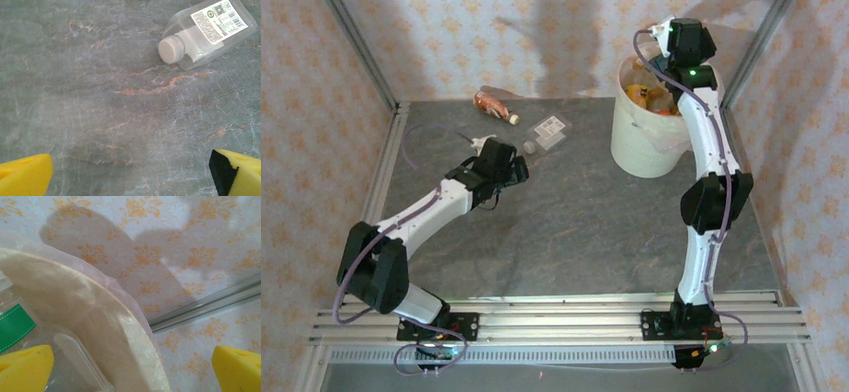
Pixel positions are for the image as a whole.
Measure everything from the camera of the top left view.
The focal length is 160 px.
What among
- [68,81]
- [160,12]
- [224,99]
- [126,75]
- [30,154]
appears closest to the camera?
[30,154]

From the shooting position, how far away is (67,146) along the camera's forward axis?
0.211 meters

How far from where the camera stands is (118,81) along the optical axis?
0.249m

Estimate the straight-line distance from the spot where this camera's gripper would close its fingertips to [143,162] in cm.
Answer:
14.3

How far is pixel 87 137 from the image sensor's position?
219mm

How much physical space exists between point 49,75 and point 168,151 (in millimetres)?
205

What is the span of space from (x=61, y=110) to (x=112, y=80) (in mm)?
86

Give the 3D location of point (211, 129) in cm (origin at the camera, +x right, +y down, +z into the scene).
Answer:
(13.5, 5.0, 25.7)

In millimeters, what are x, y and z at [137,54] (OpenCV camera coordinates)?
(15, -73, 267)

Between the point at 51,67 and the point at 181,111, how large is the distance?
0.686 ft

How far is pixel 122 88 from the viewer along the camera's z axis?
0.246 metres

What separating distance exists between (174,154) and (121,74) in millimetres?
144

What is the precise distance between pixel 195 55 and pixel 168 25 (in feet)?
0.210

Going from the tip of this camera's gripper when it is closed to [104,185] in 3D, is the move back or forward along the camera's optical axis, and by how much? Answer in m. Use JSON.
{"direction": "forward", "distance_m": 0.114}

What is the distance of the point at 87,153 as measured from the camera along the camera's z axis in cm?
21.4

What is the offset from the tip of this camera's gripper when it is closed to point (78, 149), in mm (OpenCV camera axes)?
(-68, 33, 119)

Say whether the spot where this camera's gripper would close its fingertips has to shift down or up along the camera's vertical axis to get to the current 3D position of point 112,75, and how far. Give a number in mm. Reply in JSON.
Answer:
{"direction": "up", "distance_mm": 70}

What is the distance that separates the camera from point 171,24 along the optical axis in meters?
0.243

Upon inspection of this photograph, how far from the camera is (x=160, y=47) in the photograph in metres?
0.252

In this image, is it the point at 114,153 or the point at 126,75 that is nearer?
the point at 114,153

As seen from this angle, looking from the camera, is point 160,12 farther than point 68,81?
Yes

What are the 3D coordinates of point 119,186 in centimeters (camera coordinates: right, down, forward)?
(-1.2, 11.7, 21.1)

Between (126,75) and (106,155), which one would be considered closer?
(106,155)

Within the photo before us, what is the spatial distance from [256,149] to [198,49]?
7.59 inches

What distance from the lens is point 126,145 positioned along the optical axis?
0.226 meters

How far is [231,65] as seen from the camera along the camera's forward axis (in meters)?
0.300

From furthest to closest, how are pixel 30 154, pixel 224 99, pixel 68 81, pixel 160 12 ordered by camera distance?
pixel 160 12 > pixel 224 99 > pixel 68 81 > pixel 30 154
